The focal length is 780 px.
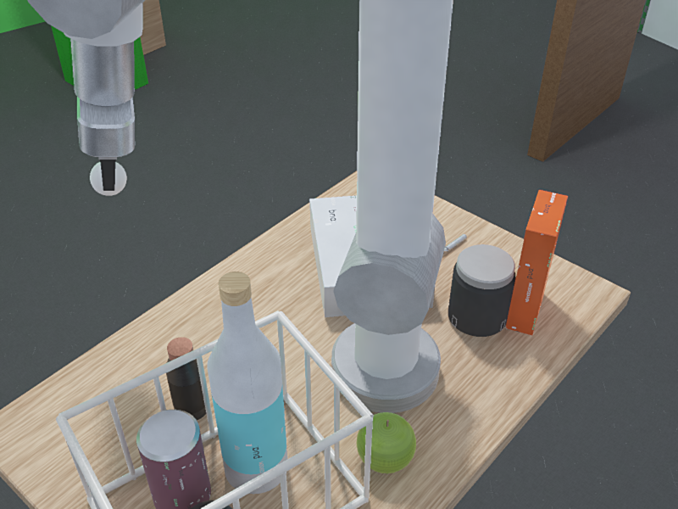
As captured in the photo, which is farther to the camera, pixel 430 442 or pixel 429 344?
pixel 429 344

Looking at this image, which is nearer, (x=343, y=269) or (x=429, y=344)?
(x=343, y=269)

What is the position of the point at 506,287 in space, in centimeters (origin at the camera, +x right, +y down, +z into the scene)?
(22.2, 4.3, 103.3)

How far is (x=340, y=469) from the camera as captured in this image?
3.011ft

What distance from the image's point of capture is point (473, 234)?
1256 mm

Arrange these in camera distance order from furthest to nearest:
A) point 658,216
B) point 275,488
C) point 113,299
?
point 658,216
point 113,299
point 275,488

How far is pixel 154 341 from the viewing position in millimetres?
1081

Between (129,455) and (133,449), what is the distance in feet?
0.21

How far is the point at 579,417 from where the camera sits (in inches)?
82.89

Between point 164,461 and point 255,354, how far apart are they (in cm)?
15.0

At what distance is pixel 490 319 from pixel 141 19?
0.58 m

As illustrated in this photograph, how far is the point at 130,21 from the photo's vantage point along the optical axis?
78.8 cm

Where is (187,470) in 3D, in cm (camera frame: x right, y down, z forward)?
(-16.0, 22.8, 82.1)

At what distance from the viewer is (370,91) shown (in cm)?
73.3

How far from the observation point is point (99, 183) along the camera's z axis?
928 millimetres

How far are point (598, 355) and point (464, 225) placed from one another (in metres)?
1.19

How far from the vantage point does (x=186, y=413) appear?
0.84m
